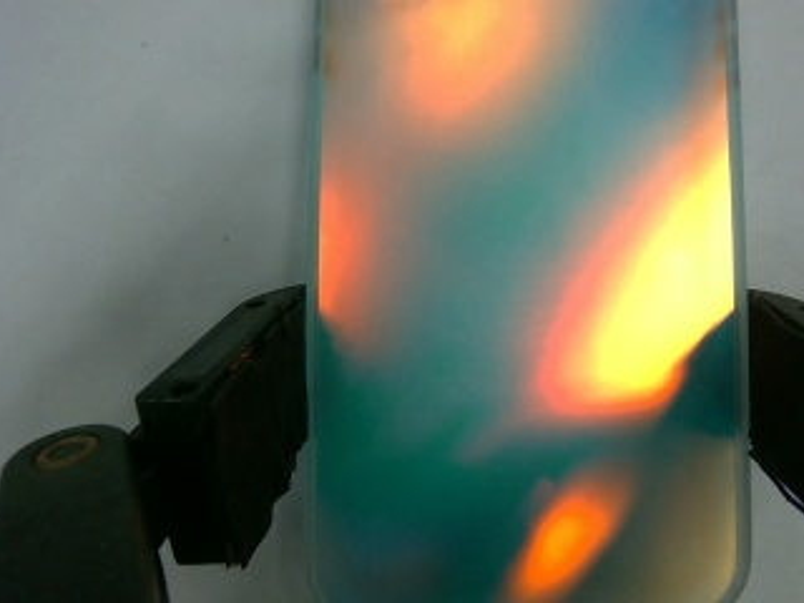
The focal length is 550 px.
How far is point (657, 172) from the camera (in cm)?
8.4
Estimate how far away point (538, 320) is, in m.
0.083
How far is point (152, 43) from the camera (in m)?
0.106
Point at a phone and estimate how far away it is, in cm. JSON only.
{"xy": [528, 478], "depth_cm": 8.4}
